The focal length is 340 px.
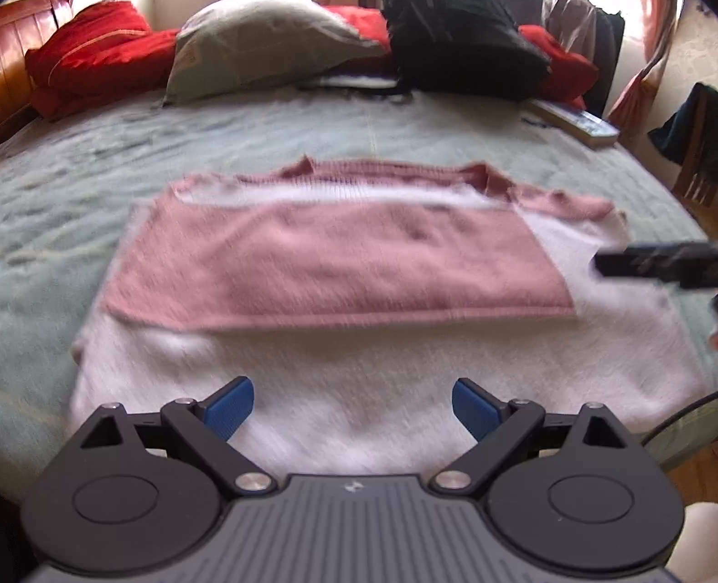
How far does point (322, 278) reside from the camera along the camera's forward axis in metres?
0.194

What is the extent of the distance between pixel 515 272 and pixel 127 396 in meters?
0.246

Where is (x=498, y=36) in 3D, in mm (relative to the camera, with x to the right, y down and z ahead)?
(279, -513, 496)

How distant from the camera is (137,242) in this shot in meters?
0.203

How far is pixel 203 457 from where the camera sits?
0.065 meters

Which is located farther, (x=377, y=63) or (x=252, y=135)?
(x=377, y=63)

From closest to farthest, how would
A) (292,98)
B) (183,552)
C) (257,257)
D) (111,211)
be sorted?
(183,552)
(257,257)
(111,211)
(292,98)

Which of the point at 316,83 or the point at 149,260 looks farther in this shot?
the point at 316,83

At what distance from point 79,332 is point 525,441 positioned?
0.256 m

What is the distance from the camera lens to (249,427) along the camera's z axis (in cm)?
14.4

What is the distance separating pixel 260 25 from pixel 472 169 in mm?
564

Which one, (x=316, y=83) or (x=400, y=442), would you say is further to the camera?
(x=316, y=83)

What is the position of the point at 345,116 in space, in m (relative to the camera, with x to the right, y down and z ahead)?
(-0.019, -0.257, 0.453)

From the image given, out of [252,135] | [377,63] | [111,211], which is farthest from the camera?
[377,63]

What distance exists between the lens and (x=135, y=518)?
0.039 meters

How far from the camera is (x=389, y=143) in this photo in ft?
1.265

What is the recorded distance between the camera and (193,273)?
7.94 inches

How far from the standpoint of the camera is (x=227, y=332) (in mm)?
169

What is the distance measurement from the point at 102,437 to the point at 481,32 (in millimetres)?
764

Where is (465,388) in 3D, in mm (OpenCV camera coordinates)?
(44, 40, 132)

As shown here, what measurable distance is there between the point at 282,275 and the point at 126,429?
0.134 meters

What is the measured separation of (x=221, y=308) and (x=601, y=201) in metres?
0.377

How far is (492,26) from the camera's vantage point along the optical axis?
0.501m
